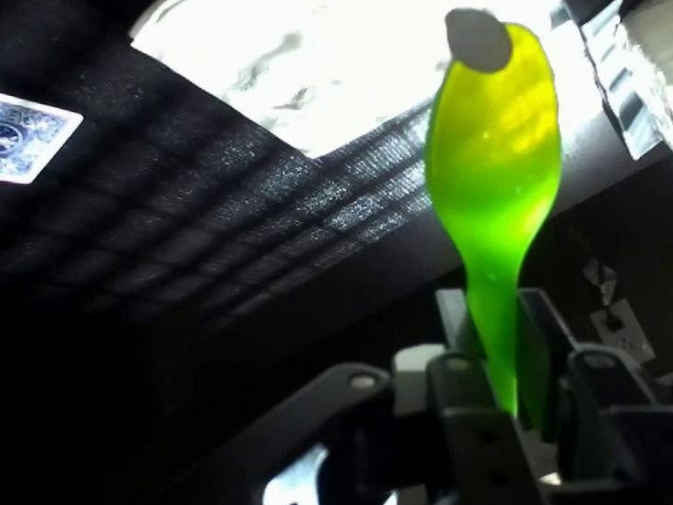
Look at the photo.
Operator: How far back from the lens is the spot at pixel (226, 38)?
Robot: 312 mm
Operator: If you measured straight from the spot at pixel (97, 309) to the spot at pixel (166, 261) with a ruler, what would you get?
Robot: 83 mm
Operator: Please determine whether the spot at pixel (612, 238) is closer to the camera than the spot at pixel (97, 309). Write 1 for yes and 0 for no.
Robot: 0
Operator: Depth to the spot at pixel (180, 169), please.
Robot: 406 mm
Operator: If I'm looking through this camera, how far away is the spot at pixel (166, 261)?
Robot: 506 mm
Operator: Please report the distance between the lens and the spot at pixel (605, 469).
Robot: 102 mm
